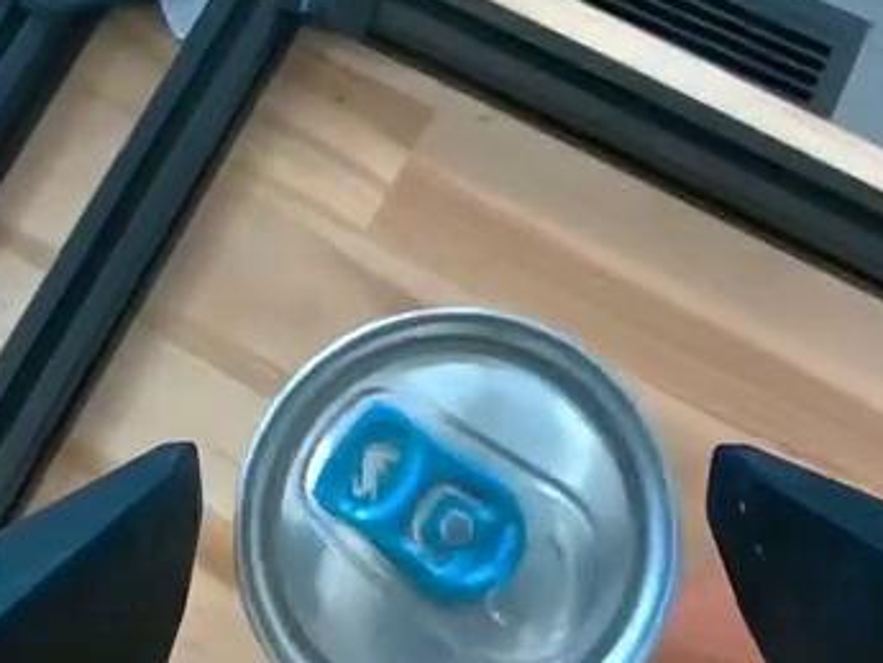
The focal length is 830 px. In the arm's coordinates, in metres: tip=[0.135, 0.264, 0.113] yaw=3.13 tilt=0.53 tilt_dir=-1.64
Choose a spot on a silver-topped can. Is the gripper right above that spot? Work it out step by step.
Silver-topped can: pixel (454, 536)
Where the gripper would land: (460, 478)
Error right in the picture ~ -0.002 m
Error up in the picture ~ -0.006 m
Picture right, in the arm's axes = (cos(yaw), sin(yaw)) = (cos(3.13), sin(3.13)) = (-1.000, 0.012)
Picture up, in the arm's axes = (-sin(yaw), cos(yaw)) = (-0.012, -1.000)
Move = error right * picture right + error up * picture up = -0.002 * (-1.000, 0.012) + (-0.006) * (-0.012, -1.000) = (0.002, 0.006) m
New position = tip + move = (0.135, 0.264) + (0.002, 0.006) = (0.137, 0.270) m
Distance to move = sqrt(0.002**2 + 0.006**2) = 0.006 m
Lined up (within 0.02 m)? 0.006 < 0.02, so yes
